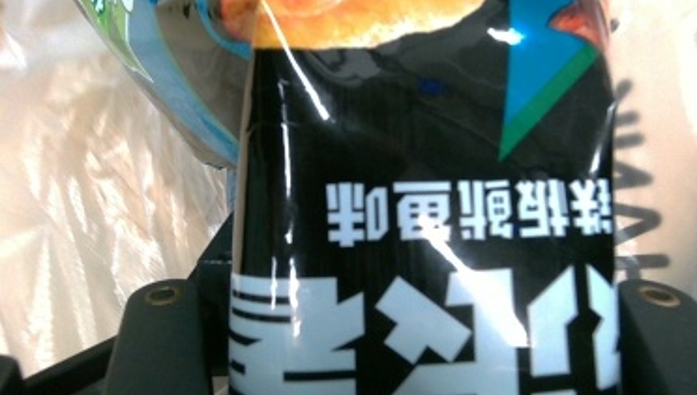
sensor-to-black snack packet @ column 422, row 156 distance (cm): 6.1
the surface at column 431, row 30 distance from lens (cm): 6.2
